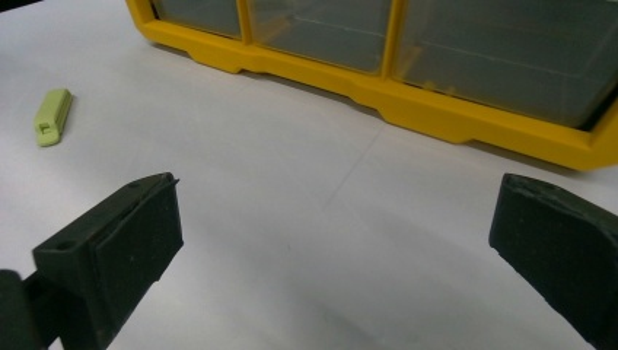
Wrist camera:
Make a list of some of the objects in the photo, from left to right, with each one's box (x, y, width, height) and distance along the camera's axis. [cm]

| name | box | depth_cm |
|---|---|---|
| green plastic clip | [35, 89, 38, 57] | 22.0 |
| yellow storage bin | [127, 0, 491, 171] | 17.3 |

